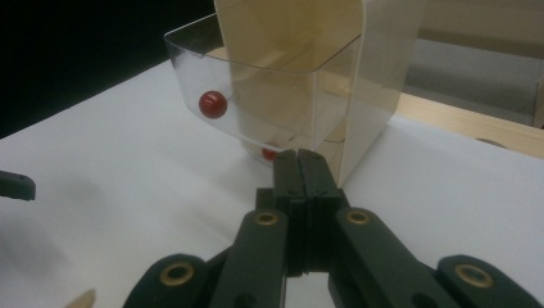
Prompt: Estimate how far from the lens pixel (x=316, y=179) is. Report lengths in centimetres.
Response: 8.8 centimetres.

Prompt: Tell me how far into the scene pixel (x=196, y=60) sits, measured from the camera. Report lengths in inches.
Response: 6.7 inches.

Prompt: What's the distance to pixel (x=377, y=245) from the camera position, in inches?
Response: 2.4 inches.

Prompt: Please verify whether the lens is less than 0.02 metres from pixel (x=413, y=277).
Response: Nope.

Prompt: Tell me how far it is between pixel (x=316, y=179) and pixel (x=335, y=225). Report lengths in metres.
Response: 0.020 metres.

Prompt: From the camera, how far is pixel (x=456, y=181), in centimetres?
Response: 29.3 centimetres.

